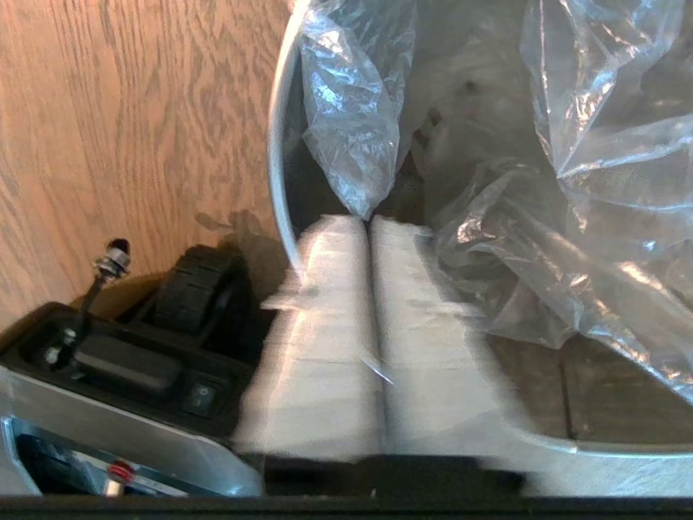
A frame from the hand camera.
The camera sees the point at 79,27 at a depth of 458 mm.
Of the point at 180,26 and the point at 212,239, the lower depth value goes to the point at 180,26.
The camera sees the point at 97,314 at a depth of 465 mm.
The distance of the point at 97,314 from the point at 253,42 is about 310 mm.
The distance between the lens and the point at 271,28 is 413 mm.
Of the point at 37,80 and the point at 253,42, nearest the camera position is the point at 253,42.
